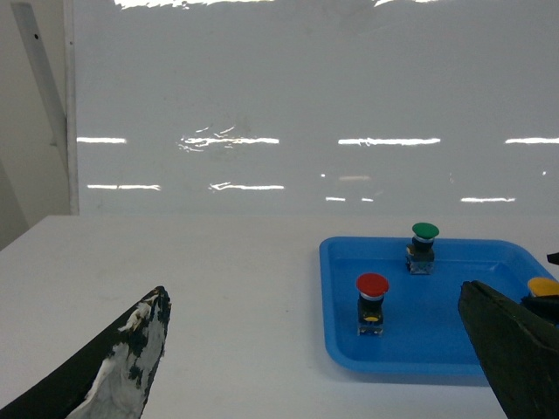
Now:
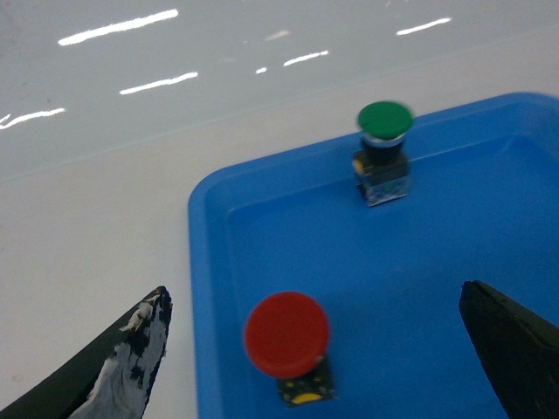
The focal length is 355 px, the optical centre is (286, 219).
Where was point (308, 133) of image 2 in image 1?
[379, 231]
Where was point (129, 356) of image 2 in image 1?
on the gripper
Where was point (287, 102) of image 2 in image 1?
[368, 212]
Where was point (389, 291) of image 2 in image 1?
[414, 314]
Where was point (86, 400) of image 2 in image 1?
on the gripper
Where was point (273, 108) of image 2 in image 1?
[359, 213]
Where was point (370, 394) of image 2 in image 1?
[396, 351]
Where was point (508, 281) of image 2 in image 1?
hidden
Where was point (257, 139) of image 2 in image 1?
[347, 228]
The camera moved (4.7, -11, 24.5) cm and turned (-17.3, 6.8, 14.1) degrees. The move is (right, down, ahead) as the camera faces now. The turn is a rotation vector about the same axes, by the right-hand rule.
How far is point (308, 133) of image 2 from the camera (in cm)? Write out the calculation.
In image 1: (379, 231)
Lens distortion: small
Without the rotation = (379, 231) rotated by (17.3, -6.8, -14.1) degrees = (325, 105)
Disparity in y = 105 - 133 = -28 px
Pixels from centre = 105 - 219 = -114 px
Depth = (focal length * move down - pixels from centre * move ahead) / disparity = (355 * (-11) - (-114) * 24.5) / (-28) = (-3905 - (-2793)) / (-28) = -1112 / (-28) = 39.7 cm
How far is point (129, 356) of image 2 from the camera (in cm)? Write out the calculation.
In image 1: it moves with the camera, so can't triangulate
Estimated depth: about 7.6 cm
